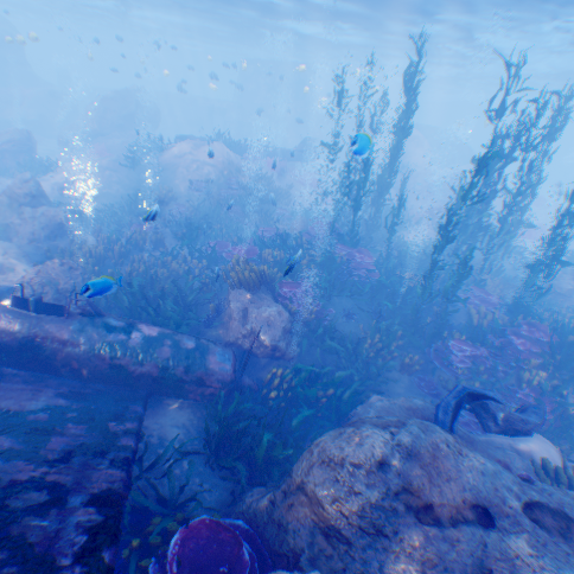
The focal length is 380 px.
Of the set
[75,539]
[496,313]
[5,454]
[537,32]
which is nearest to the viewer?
[75,539]

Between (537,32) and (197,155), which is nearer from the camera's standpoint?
(197,155)

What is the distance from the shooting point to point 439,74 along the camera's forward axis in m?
50.0

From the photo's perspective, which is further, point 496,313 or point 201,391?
point 496,313

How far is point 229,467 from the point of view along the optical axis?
22.4ft

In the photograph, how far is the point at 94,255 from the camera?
41.2 ft

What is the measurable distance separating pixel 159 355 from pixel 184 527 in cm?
362

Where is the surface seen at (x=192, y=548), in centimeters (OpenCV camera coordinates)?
(-120, 327, 470)

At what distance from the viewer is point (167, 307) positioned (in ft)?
33.0

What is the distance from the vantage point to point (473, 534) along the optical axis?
5.16 metres

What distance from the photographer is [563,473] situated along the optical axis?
7755 mm

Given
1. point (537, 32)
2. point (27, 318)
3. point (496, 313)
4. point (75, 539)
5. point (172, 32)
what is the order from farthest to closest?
point (172, 32) > point (537, 32) > point (496, 313) > point (27, 318) > point (75, 539)

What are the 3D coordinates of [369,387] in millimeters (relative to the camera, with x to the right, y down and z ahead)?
(2226, 2790, 10924)

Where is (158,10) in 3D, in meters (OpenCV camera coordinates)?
(-12.12, -25.84, 33.94)

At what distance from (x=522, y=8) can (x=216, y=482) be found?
27.9 metres

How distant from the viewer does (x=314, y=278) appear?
13012 mm

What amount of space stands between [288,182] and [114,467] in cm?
2495

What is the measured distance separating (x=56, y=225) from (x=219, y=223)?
703 cm

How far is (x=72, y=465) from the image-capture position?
488 cm

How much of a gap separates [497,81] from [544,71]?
11.2 metres

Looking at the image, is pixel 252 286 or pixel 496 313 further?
pixel 496 313

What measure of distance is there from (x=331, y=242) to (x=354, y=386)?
6601 millimetres

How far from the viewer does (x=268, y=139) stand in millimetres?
43936
